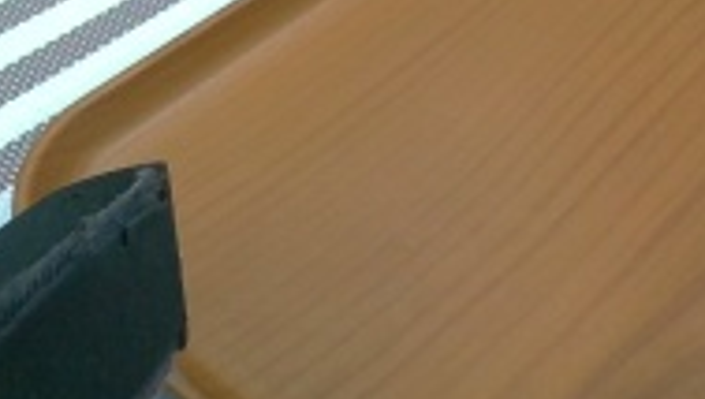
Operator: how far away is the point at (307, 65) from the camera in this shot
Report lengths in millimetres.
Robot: 214 mm
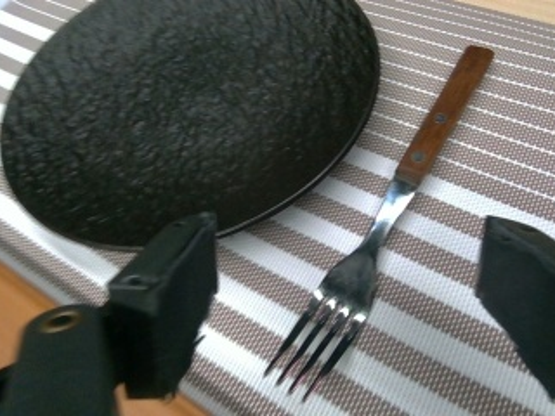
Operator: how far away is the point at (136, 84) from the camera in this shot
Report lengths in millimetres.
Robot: 237 mm
